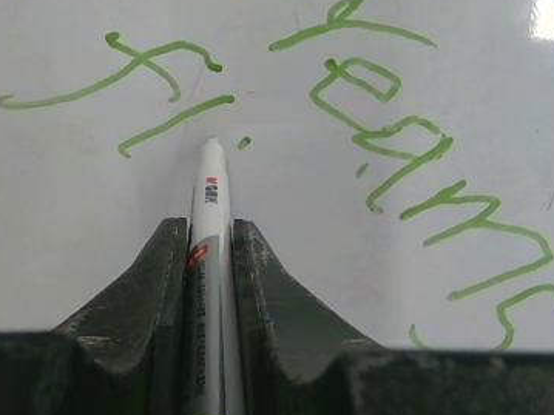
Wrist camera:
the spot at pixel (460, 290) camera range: 0.189 metres
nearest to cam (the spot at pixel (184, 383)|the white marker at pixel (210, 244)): the spot at pixel (184, 383)
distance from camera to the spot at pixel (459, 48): 0.170 metres
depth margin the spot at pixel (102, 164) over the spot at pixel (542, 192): 0.028 metres
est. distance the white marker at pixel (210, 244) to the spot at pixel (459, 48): 0.092 metres
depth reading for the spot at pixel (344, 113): 0.180 metres
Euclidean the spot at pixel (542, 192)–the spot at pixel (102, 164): 0.137 metres
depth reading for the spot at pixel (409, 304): 0.194 metres
